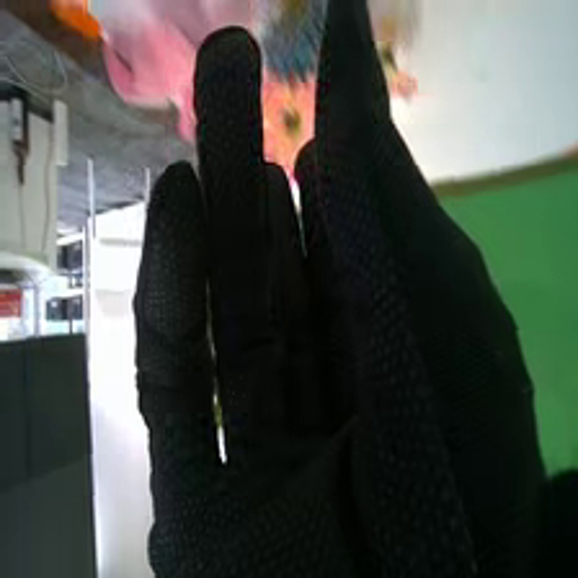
- sensor-to-orange bloom @ 290,109 distance: 17.8 centimetres
- pixel 287,42 vs pixel 148,76 closest: pixel 287,42
- camera-to-pixel 300,27 distance: 12.4 centimetres
